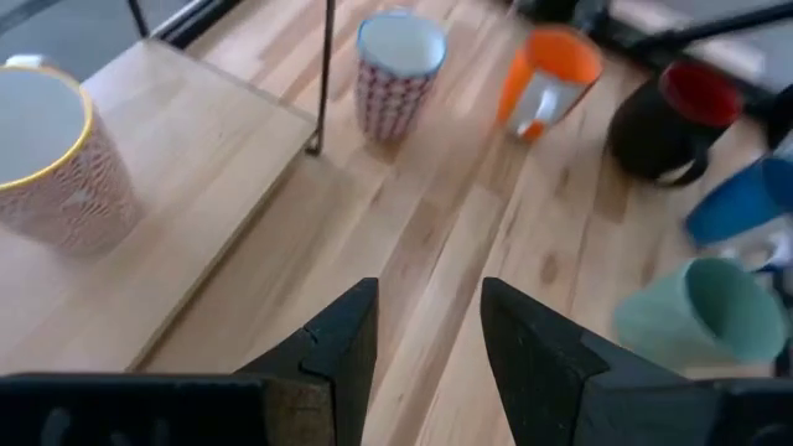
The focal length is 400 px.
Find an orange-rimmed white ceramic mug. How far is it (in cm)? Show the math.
Pixel: (558, 63)
Edges: (516, 58), (574, 106)
Span in the image = √((574 − 516)² + (106 − 58)²) = 75 px
Physical span ≈ 7.8 cm
Distance = focal length × physical span / span in the image = 400 × 7.8 / 75 = 41.6 cm
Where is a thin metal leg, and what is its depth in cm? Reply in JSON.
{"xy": [317, 140], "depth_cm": 40.6}
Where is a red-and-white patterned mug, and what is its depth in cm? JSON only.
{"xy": [70, 206], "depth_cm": 23.4}
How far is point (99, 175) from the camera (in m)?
0.238
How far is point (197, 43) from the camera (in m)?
0.459
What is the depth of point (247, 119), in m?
0.371
